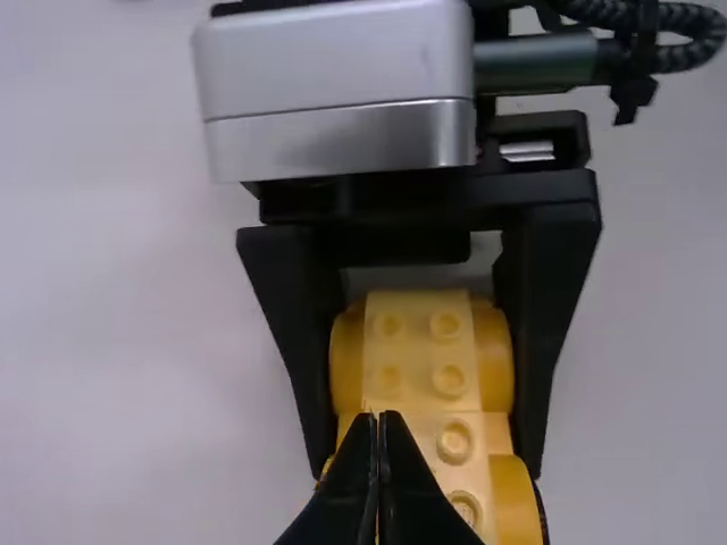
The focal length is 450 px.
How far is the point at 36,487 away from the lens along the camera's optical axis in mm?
150

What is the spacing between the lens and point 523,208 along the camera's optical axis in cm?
11.5

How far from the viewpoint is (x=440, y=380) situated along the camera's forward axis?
12.1 centimetres

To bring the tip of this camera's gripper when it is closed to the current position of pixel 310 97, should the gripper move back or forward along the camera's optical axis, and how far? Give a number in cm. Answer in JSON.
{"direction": "back", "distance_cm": 2.2}

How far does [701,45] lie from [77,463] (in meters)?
0.22

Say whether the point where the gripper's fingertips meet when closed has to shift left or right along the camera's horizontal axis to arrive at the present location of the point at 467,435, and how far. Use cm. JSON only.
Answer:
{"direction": "right", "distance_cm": 2.4}

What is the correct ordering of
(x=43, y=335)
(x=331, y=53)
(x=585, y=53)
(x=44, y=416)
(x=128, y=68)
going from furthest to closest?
(x=128, y=68) → (x=43, y=335) → (x=44, y=416) → (x=585, y=53) → (x=331, y=53)

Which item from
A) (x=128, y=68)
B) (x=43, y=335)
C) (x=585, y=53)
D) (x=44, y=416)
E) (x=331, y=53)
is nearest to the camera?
(x=331, y=53)

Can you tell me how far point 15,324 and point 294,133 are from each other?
7.44 inches

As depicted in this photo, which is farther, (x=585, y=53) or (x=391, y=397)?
(x=391, y=397)

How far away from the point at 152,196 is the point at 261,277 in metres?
0.14

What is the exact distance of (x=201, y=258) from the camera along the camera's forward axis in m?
0.21

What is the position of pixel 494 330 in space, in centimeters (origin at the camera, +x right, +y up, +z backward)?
(3.6, -1.6, -13.3)

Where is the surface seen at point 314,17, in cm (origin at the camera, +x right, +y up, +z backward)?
(-0.9, 4.0, -6.8)

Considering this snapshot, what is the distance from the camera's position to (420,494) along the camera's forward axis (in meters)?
0.06

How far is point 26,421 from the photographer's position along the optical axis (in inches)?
6.47

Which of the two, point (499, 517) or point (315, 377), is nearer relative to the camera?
point (499, 517)

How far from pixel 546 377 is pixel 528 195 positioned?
50 mm

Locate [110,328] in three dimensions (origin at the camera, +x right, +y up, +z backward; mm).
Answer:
(-111, -22, -186)

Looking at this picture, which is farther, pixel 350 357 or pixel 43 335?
pixel 43 335

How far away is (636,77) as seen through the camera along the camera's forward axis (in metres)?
0.10

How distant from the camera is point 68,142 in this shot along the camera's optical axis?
27.0 centimetres

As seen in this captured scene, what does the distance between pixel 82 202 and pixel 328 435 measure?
196 millimetres

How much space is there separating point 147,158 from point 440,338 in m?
0.21

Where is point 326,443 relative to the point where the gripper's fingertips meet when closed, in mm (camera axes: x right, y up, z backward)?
(-14, -15, -38)

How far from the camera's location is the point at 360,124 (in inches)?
2.90

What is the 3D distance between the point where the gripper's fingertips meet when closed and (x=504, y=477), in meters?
0.04
